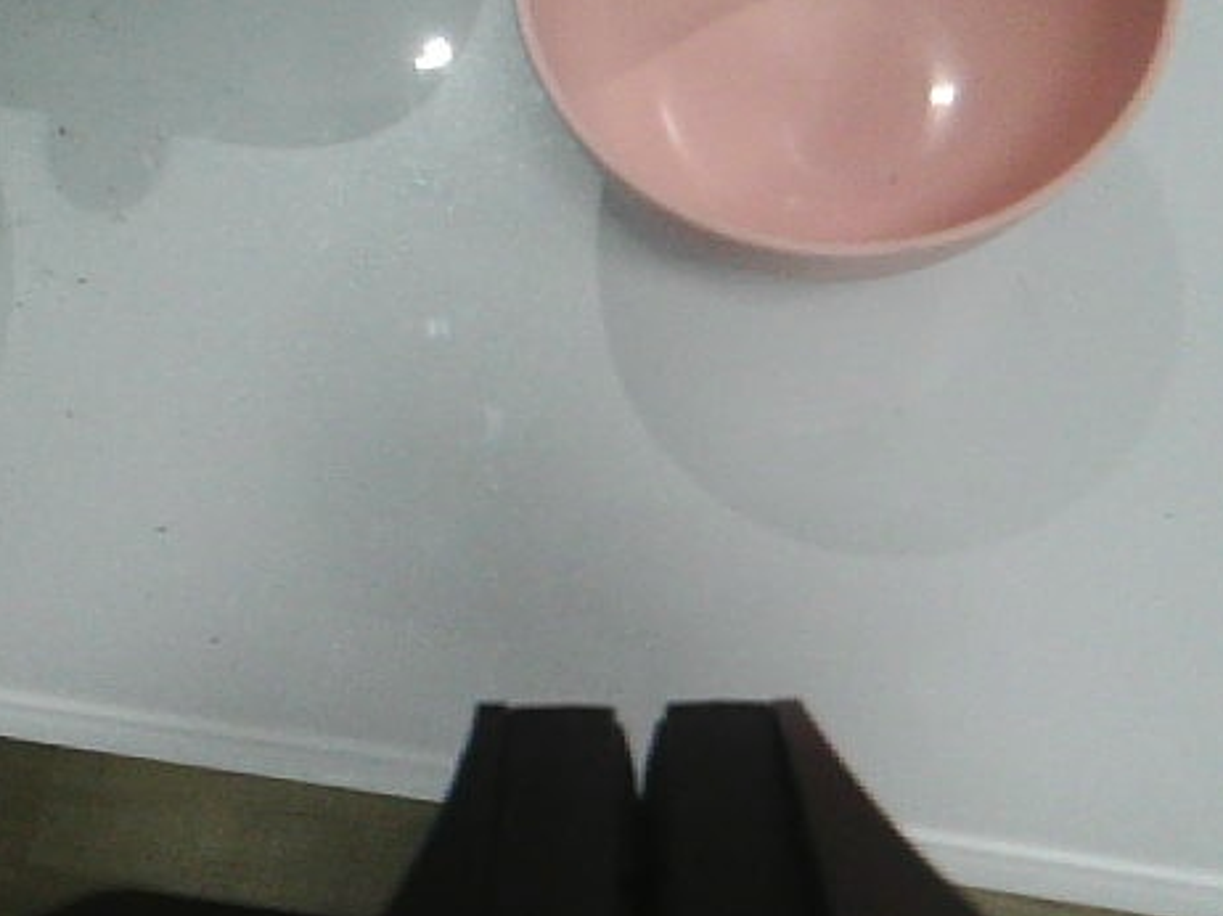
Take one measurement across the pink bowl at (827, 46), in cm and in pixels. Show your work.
True span ≈ 12.7 cm
Opposite edges: (530, 50), (1166, 50)
Apparent span = 1166 − 530 = 636 px
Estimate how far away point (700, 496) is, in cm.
29.8
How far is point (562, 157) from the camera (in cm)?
32.3
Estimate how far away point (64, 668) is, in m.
0.291
